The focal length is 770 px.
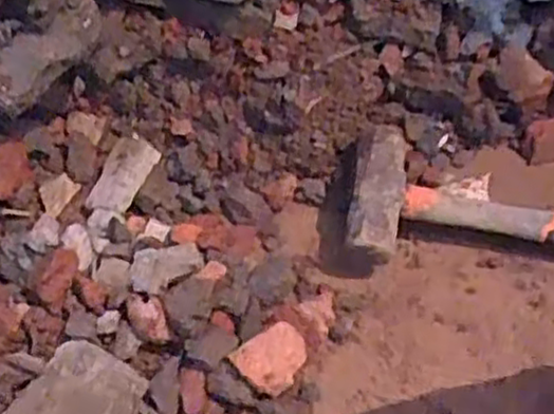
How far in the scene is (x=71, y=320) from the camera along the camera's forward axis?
1.906 ft

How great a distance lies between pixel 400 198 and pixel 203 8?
23.2 cm

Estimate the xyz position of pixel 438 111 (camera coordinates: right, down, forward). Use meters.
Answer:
(0.149, -0.089, 0.736)

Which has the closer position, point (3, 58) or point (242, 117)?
point (3, 58)

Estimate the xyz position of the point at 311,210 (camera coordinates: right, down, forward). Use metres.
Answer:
(0.030, 0.003, 0.689)

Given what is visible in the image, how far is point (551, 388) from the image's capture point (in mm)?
610

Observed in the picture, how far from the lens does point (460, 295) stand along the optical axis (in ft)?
2.157

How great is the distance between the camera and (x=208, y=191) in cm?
67.8

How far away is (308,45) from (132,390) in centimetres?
33.6

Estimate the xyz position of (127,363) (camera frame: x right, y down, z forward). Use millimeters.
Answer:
(-114, 120, 579)

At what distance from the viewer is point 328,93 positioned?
69.9 cm

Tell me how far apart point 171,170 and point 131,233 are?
0.075 meters

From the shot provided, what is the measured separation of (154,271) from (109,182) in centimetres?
10.3

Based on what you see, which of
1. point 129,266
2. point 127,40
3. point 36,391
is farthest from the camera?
point 127,40

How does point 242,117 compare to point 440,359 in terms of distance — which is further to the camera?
point 242,117

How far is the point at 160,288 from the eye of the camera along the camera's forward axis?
590mm

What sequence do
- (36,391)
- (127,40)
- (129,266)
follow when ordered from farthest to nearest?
(127,40) → (129,266) → (36,391)

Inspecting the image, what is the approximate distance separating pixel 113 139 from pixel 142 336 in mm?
196

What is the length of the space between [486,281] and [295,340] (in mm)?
187

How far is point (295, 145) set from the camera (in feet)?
2.259

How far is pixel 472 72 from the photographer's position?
2.355 feet

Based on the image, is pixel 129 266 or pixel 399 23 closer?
pixel 129 266

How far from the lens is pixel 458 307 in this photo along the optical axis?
0.649 metres
